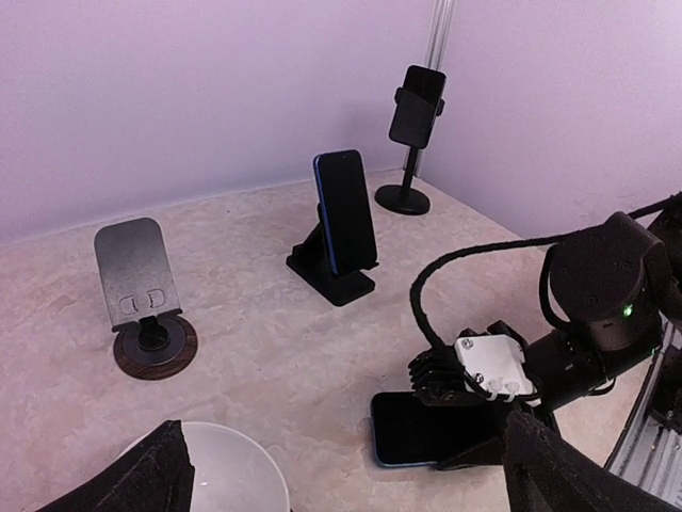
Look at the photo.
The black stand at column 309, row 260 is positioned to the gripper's left.
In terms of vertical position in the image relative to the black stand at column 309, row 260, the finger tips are further down.
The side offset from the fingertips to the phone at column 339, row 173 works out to 3 mm left.
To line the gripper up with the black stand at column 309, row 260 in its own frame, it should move 44 mm left and 146 mm down.
